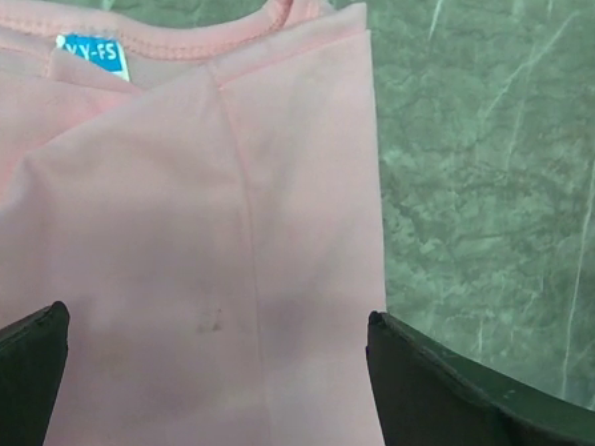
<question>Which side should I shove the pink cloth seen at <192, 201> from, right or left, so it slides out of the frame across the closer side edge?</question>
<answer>right</answer>
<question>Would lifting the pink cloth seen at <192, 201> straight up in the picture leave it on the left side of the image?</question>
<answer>yes</answer>
